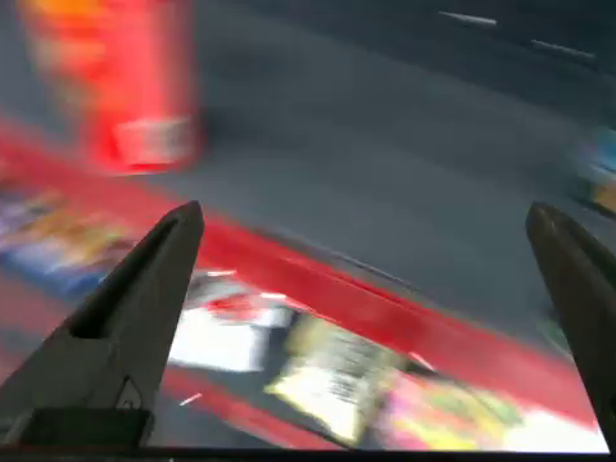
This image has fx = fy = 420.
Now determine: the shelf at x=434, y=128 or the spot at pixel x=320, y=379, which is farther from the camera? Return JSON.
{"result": "spot at pixel x=320, y=379"}
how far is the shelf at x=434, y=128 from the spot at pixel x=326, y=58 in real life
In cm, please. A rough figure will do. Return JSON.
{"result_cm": 14}
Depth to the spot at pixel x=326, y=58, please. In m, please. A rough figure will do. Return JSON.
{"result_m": 0.45}
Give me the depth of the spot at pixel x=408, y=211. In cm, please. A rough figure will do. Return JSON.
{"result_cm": 32}
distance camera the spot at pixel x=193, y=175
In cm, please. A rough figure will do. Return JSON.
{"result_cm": 31}
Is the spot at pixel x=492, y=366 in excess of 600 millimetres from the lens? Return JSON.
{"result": false}
